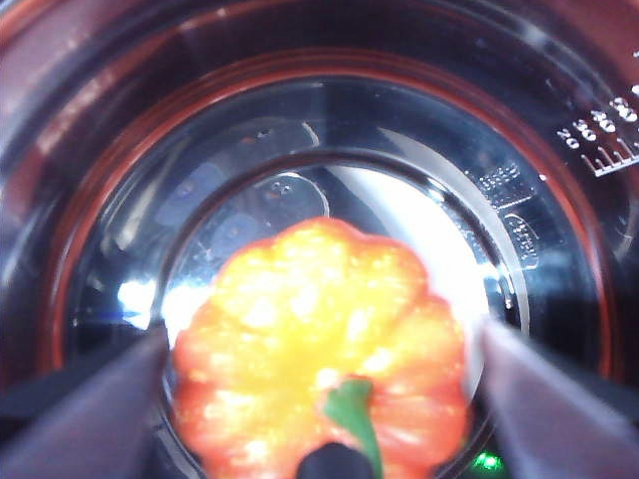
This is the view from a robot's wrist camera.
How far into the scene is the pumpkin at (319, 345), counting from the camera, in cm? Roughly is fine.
11 centimetres
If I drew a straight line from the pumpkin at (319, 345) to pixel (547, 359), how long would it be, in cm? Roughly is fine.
5 centimetres
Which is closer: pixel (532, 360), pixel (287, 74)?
pixel (532, 360)
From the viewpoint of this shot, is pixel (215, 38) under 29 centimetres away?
yes
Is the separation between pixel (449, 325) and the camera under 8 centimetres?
no
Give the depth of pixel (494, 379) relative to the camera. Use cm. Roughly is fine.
12 centimetres
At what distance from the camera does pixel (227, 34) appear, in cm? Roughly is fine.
13 centimetres
